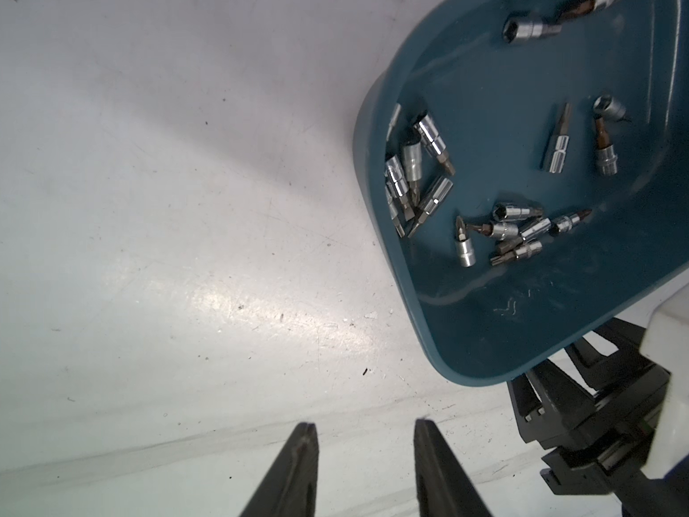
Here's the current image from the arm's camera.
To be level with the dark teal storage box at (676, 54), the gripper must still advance 0.16 m.
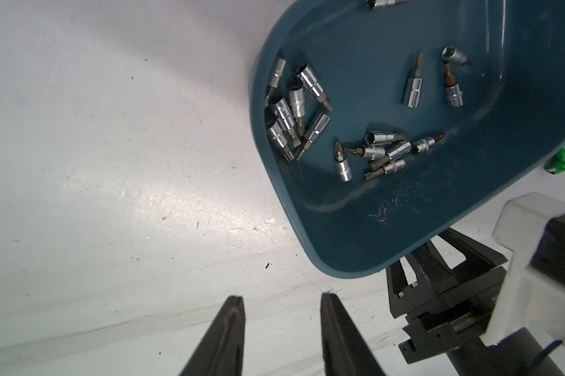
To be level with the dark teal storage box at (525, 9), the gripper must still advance 0.16 m.
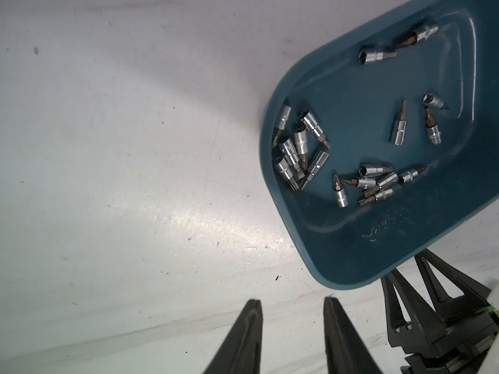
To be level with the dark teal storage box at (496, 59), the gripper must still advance 0.16 m.
